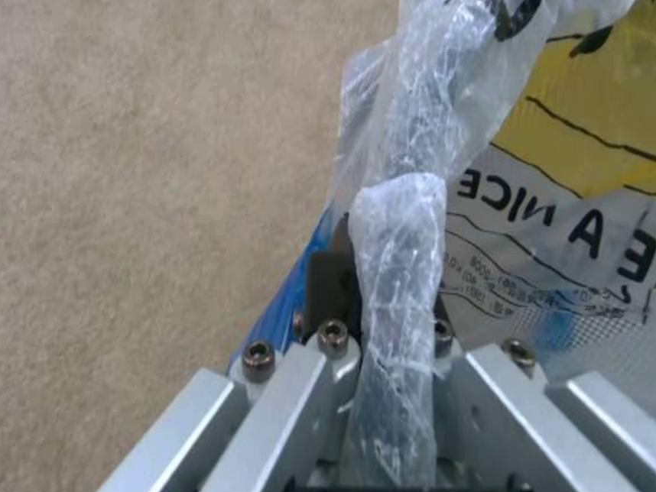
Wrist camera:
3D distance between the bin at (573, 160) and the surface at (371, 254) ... 122 mm
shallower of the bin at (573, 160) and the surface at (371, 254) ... The surface at (371, 254)
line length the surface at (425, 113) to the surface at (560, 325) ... 172 mm
